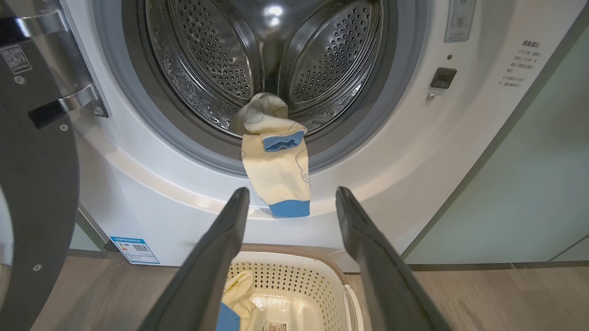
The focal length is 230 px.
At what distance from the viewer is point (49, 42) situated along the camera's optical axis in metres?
0.19

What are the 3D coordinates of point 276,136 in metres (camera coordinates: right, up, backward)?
(-0.029, 0.040, -0.371)

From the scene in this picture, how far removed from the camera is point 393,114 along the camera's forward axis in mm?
269

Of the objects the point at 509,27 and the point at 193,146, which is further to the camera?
the point at 193,146

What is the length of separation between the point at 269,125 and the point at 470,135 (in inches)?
11.47

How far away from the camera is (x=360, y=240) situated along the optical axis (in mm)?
73

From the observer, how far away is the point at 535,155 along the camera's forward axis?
0.29 metres

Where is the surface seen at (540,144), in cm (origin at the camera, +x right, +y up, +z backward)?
(32.1, 2.2, -27.6)

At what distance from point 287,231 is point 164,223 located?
0.697ft

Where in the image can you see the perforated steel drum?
(321,59)

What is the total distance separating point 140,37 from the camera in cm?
24.2

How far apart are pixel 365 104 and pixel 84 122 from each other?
0.34 metres

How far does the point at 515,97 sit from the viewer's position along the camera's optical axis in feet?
0.77

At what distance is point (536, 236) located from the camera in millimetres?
436

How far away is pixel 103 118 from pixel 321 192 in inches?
12.14

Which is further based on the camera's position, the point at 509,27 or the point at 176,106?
the point at 176,106

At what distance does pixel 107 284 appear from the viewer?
0.49 m
